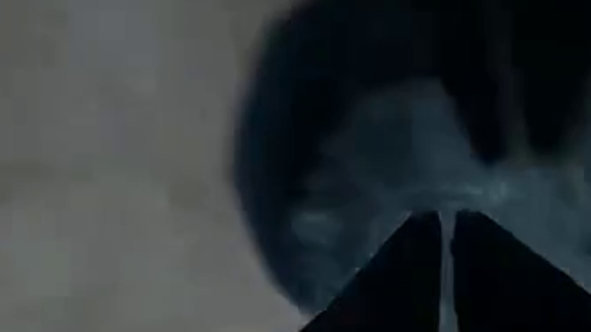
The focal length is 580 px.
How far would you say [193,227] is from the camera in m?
0.217

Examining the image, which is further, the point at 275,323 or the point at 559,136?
the point at 275,323

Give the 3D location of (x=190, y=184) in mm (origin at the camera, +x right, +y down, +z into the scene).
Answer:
(-37, 6, 215)

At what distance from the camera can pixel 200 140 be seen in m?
0.213

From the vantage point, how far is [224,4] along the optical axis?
8.17 inches

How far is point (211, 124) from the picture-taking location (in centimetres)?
21.2

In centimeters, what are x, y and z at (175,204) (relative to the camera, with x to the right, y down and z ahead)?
(-4.2, 1.3, 21.6)

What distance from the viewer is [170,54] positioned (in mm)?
211

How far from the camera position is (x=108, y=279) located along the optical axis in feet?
0.724

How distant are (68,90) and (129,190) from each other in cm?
4.1

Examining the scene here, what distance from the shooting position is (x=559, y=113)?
9.4cm

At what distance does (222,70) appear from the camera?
0.210 m

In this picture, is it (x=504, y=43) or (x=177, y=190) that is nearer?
(x=504, y=43)

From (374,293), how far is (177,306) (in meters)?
0.162

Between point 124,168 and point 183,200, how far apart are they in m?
0.023

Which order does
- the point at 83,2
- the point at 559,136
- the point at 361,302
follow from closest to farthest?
the point at 361,302 → the point at 559,136 → the point at 83,2

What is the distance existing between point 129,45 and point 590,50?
0.545ft

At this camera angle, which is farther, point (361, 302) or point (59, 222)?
point (59, 222)

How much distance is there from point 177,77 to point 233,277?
74 millimetres

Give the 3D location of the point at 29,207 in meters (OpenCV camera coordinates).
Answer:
(-0.092, 0.014, 0.221)

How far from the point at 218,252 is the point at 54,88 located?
81mm

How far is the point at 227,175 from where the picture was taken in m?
0.213

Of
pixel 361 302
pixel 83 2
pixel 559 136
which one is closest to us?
pixel 361 302
